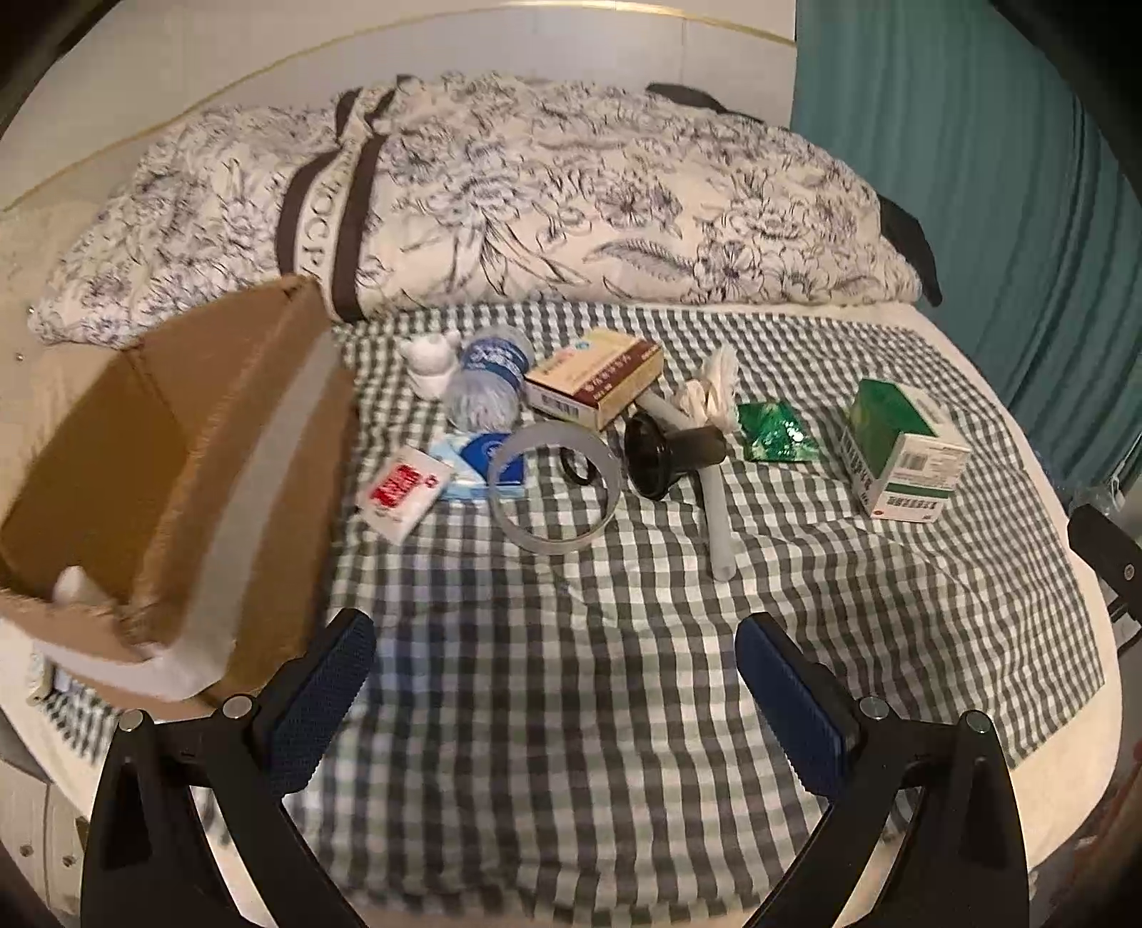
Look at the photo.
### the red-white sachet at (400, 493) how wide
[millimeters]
63 millimeters

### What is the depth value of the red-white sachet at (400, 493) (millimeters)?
279 millimeters

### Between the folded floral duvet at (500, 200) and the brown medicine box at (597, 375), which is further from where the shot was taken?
the folded floral duvet

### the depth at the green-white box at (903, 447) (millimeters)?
226 millimeters

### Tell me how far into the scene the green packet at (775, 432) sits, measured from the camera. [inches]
12.2 inches

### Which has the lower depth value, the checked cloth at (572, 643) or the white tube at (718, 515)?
the checked cloth

